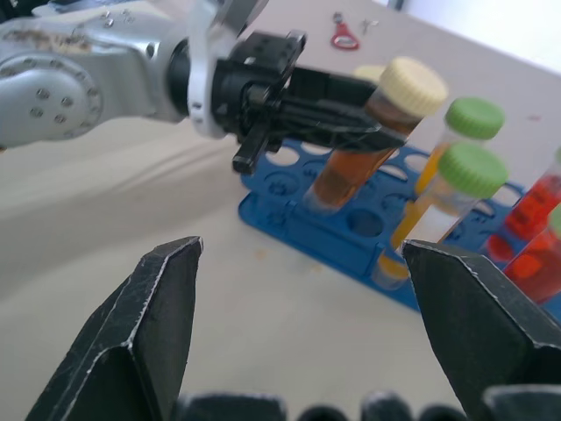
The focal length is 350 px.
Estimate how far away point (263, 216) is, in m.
0.30
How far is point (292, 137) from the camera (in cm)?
20.2
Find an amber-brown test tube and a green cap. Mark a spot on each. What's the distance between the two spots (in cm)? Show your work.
Amber-brown test tube: pixel (409, 92), depth ≈ 17.5 cm
Green cap: pixel (470, 168), depth ≈ 17.9 cm
Difference in the image plane ≈ 5.1 cm
Depth difference = 17.9 - 17.5 = 0.4 cm
Total distance = √(difference in the image plane² + depth difference²) = √(5.1² + 0.4²) = 5.1 cm
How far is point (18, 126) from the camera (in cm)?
18.9
